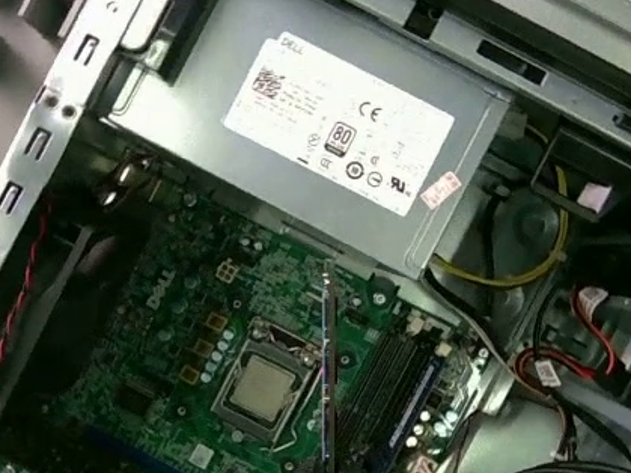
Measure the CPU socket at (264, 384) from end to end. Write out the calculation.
Actual span ≈ 5.6 cm
Endpoints: (239, 429), (285, 350)
Span in pixels = sqrt((285 - 239)^2 + (429 - 350)^2) = 91 px
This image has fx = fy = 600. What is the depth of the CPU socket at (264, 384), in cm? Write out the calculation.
Depth = focal length * actual span / span in pixels = 600 * 5.6 / 91 = 36.9 cm
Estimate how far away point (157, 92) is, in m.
0.226
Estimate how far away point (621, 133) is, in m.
0.217
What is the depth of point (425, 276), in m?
0.357
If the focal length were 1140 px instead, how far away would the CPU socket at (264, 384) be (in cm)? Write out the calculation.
Depth = focal length * actual span / span in pixels = 1140 * 5.6 / 91 = 70.2 cm
